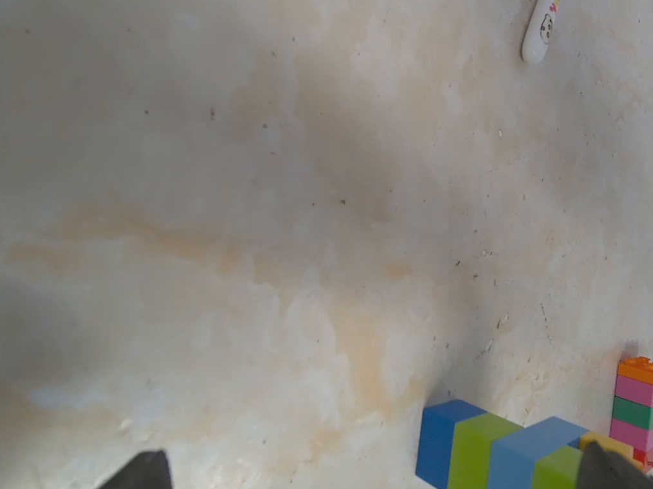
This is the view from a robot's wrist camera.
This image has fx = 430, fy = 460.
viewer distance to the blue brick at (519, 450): 18.3 cm
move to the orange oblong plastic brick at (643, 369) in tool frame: 26.0 cm to the right, 21.0 cm down, 23.9 cm forward
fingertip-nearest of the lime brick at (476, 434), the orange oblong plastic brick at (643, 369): the lime brick
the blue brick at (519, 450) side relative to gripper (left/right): right
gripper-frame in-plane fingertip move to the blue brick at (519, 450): 6.5 cm to the right, 7.6 cm down
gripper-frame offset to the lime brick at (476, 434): 5.0 cm to the right, 8.0 cm down, 7.1 cm forward
